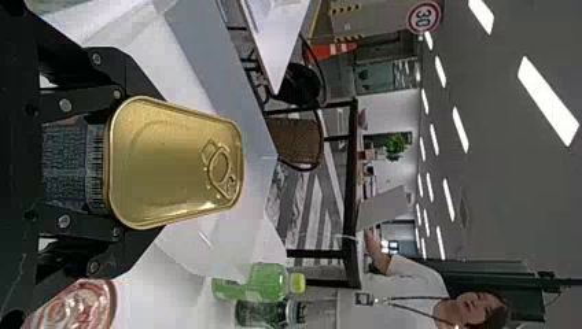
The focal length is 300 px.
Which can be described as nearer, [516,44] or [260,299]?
[260,299]

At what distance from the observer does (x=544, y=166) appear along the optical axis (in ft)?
10.37

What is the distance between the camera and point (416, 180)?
317.63 inches

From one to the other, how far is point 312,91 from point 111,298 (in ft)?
5.31

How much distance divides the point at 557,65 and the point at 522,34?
787 mm

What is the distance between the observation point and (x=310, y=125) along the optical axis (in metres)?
1.81

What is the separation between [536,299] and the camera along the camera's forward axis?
1552mm

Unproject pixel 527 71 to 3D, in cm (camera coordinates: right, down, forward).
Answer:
(260.5, -101.2, 324.2)

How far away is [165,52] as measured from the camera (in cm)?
42.2

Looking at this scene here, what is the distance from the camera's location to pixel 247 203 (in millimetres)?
526

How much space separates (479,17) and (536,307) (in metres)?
4.47

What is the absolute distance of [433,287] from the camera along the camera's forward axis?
152.5cm

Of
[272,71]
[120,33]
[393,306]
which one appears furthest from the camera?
[393,306]

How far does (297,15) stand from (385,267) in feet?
4.82

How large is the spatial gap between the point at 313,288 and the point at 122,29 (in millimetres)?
1556

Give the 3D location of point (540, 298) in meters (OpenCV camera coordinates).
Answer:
(1.308, 0.711, 1.549)

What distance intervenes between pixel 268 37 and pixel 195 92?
2.546ft

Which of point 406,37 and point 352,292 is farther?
point 406,37

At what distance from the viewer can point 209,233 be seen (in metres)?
0.50

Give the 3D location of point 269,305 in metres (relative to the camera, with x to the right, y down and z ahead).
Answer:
(-0.040, 0.264, 0.551)

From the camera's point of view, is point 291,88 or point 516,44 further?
point 516,44

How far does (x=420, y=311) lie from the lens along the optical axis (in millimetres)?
1448

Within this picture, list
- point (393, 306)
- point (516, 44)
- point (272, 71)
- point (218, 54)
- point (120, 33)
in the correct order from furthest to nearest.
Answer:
point (516, 44)
point (393, 306)
point (272, 71)
point (218, 54)
point (120, 33)
